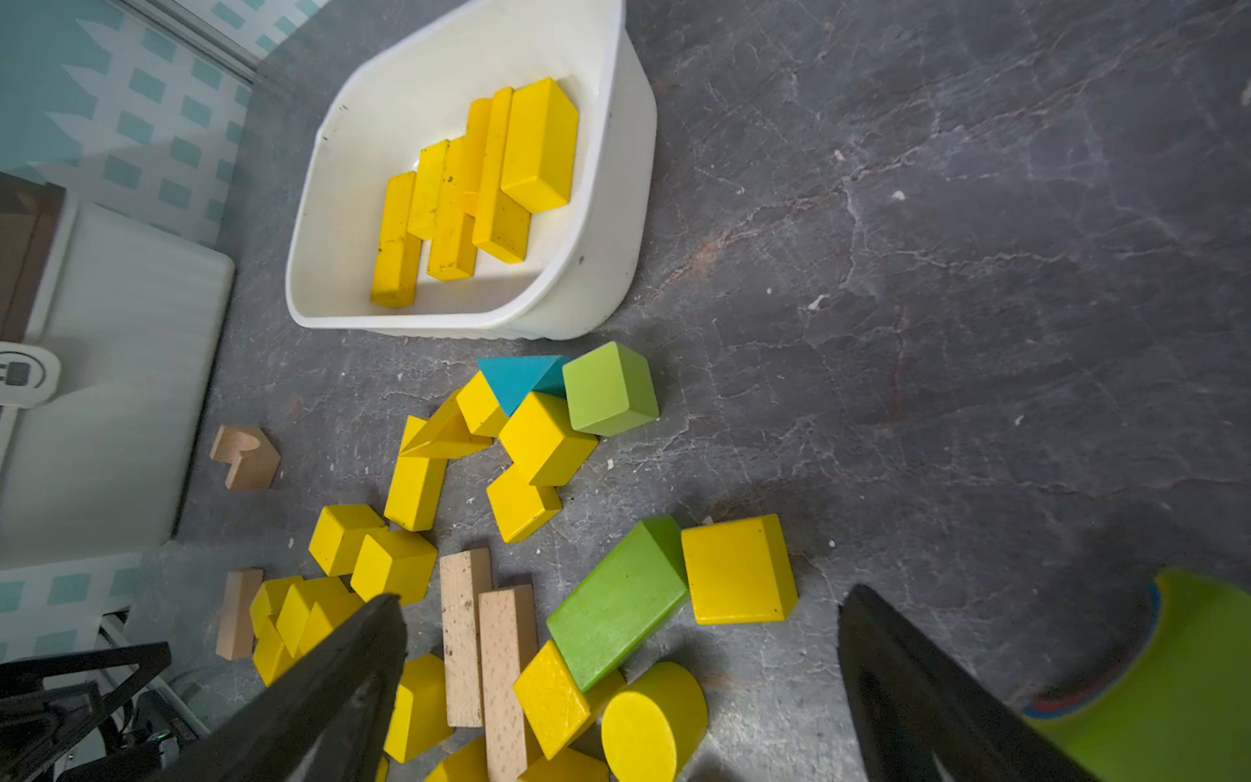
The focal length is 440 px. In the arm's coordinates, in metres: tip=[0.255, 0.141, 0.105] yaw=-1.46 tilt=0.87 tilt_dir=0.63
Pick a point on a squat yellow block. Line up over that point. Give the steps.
Squat yellow block: at (740, 577)
Going straight down, the gripper lands at: (715, 585)
Error right in the image ≈ 0.008 m
Error up in the image ≈ 0.003 m
Image right, in the arm's axes = (cos(yaw), sin(yaw)) = (cos(-1.46), sin(-1.46)) = (0.111, -0.994)
Image up, in the arm's axes = (-sin(yaw), cos(yaw)) = (0.994, 0.111)
Move = error right * image right + error up * image up = 0.008 * (0.111, -0.994) + 0.003 * (0.994, 0.111) = (0.004, -0.008) m
New position = tip + move = (0.255, 0.141) + (0.004, -0.008) = (0.259, 0.133) m
Length of the move = sqrt(0.004^2 + (-0.008)^2) = 0.009 m
Lined up to begin with (within 0.02 m)? 0.009 < 0.02, so yes
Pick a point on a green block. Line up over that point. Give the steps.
Green block: at (632, 590)
Going straight down, the gripper lands at: (715, 585)
Error right in the image ≈ -0.033 m
Error up in the image ≈ -0.004 m
Image right, in the arm's axes = (cos(yaw), sin(yaw)) = (cos(-1.46), sin(-1.46)) = (0.111, -0.994)
Image up, in the arm's axes = (-sin(yaw), cos(yaw)) = (0.994, 0.111)
Move = error right * image right + error up * image up = -0.033 * (0.111, -0.994) + (-0.004) * (0.994, 0.111) = (-0.008, 0.032) m
New position = tip + move = (0.255, 0.141) + (-0.008, 0.032) = (0.247, 0.173) m
Length of the move = sqrt((-0.008)^2 + 0.032^2) = 0.033 m
Lined up to begin with (within 0.02 m)? 0.033 >= 0.02, so no
